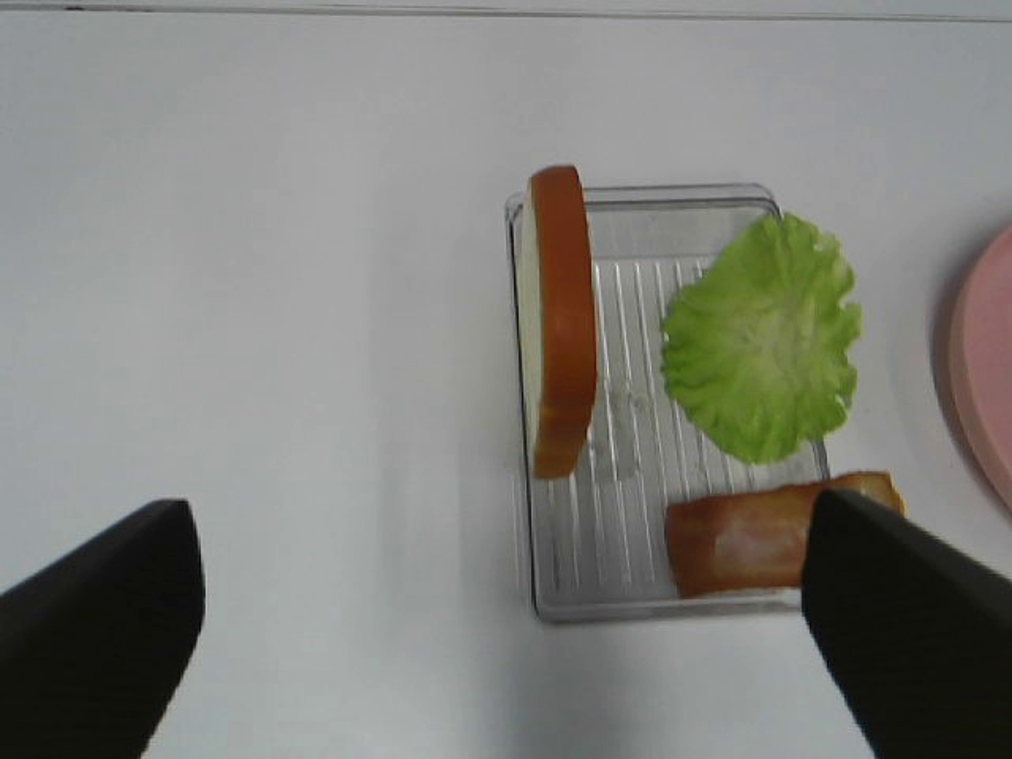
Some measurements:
Can you estimate how wide the lettuce actually is?
1: 10.6 centimeters
2: 21.0 centimeters
Answer:
1
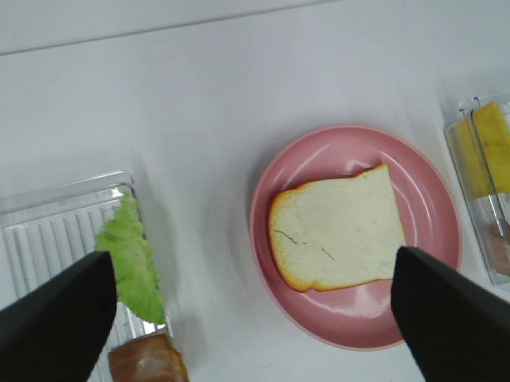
Can you estimate how wide the bread slice actually is?
1: 18.8 centimeters
2: 12.8 centimeters
Answer:
2
